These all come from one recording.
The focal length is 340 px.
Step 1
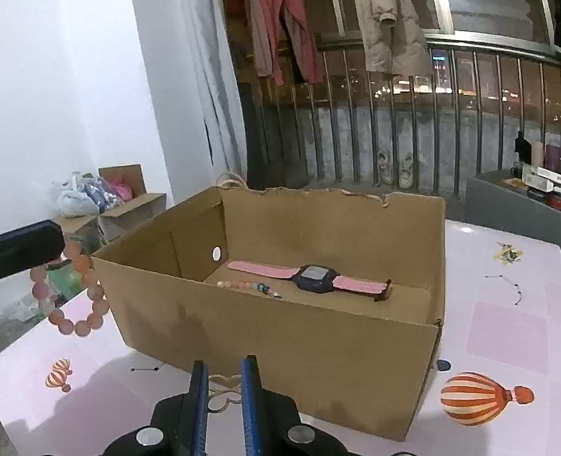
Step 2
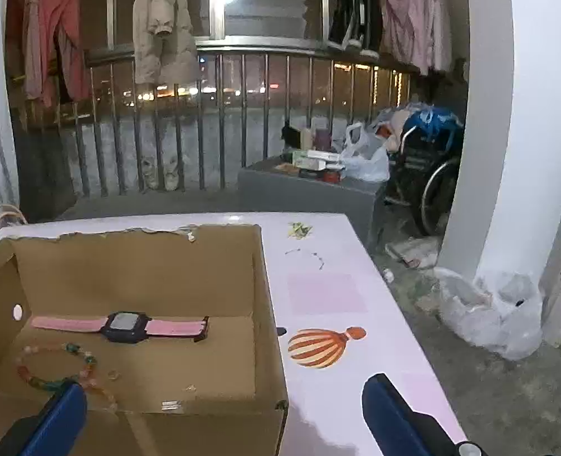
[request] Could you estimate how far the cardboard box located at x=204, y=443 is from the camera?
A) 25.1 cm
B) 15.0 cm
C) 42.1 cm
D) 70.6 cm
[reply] B
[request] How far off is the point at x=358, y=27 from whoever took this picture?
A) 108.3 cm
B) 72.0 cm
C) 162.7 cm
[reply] C
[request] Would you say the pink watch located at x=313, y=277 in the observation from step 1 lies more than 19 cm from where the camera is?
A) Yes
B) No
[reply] A
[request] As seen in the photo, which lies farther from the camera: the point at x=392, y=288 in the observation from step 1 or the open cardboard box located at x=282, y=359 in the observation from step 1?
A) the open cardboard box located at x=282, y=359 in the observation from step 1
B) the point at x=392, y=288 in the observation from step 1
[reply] B
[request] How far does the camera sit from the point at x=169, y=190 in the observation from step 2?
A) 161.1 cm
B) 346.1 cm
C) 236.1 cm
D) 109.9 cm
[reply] C
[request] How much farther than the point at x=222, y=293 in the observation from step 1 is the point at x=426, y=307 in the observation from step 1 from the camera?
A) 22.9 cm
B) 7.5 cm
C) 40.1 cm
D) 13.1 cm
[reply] D
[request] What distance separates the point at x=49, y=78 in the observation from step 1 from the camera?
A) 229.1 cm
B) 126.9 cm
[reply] B
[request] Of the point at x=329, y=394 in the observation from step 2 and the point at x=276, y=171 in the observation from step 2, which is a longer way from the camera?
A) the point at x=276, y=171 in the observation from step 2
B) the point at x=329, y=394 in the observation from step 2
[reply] A
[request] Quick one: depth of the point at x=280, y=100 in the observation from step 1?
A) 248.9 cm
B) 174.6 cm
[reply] A
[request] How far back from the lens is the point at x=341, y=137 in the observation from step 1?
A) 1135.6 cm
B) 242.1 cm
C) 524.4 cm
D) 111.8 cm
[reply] B
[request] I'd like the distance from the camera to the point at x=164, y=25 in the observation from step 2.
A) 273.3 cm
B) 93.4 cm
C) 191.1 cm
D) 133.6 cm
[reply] D
